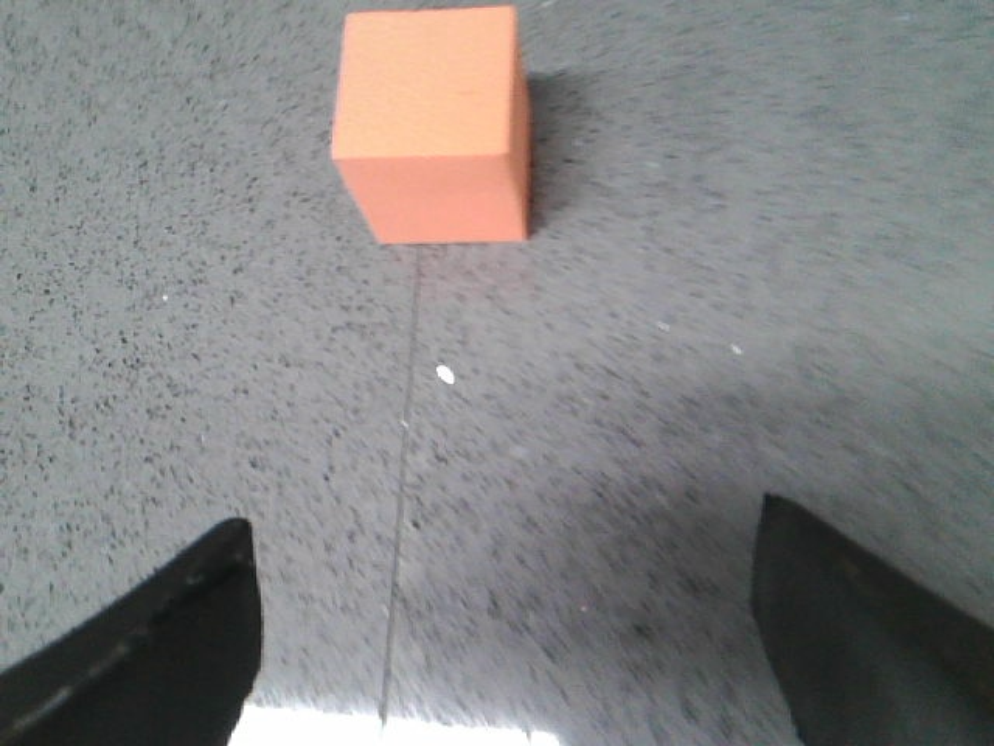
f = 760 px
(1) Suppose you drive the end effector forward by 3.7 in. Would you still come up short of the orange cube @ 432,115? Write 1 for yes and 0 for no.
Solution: 1
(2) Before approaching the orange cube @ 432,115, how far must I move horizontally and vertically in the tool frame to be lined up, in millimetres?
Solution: left: 24 mm, up: 56 mm
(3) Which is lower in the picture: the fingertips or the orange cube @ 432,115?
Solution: the fingertips
